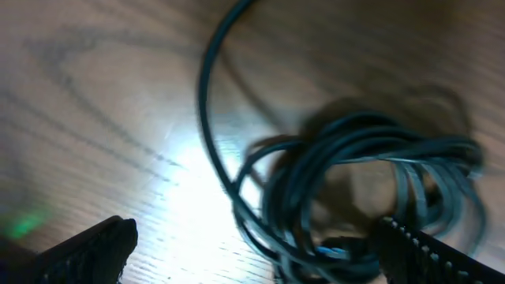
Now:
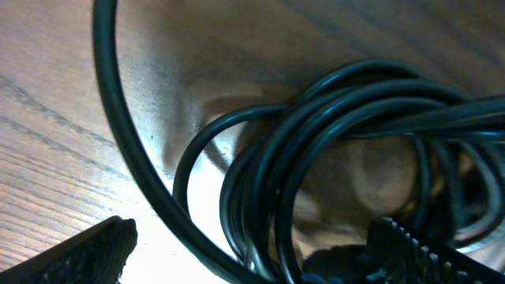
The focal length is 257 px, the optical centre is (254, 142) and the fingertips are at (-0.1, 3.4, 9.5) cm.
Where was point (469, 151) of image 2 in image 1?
[431, 172]
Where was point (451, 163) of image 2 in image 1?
[419, 180]
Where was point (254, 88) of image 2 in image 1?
[282, 130]
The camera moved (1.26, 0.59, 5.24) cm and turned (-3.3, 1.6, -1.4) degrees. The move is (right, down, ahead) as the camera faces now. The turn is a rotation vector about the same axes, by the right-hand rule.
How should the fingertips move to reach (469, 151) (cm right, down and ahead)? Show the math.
Match in image 1: (431, 172)
Lens distortion: small
Without the rotation = (431, 172) rotated by (3.3, -1.6, 1.4) degrees = (419, 161)
Disparity in x = 419 − 469 = -50 px
Pixels from centre = 419 − 254 = 165 px
Depth = (focal length × move right − pixels from centre × move ahead) ÷ disparity = (257 × 1.26 − 165 × 5.24) ÷ (-50) = (323.82 − 864.6) ÷ (-50) = -540.78 ÷ (-50) = 10.8 cm
Right of the camera ≈ 9.2 cm
Down from the camera ≈ 0.4 cm
From the fingertips = (right, down, depth) − fingertips = (9.2, 0.4, 10.8) − (-0.1, 3.4, 9.5) = (9.3, -3.0, 1.3) cm
Is that point where the fingertips would close? no
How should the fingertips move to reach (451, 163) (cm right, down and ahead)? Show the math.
Match in image 1: (419, 180)
Lens distortion: small
Without the rotation = (419, 180) rotated by (3.3, -1.6, 1.4) degrees = (407, 168)
Disparity in x = 407 − 451 = -44 px
Pixels from centre = 407 − 254 = 153 px
Depth = (focal length × move right − pixels from centre × move ahead) ÷ disparity = (257 × 1.26 − 153 × 5.24) ÷ (-44) = (323.82 − 801.72) ÷ (-44) = -477.9 ÷ (-44) = 10.9 cm
Right of the camera = (x − centre x) × depth ÷ focal length = (451 − 254) × 10.9 ÷ 257 = 8.4 cm
Down from the camera = (y − centre y) × depth ÷ focal length = (163 − 142) × 10.9 ÷ 257 = 0.9 cm
From the fingertips = (right, down, depth) − fingertips = (8.4, 0.9, 10.9) − (-0.1, 3.4, 9.5) = (8.5, -2.5, 1.4) cm
Is that point where the fingertips would close? no
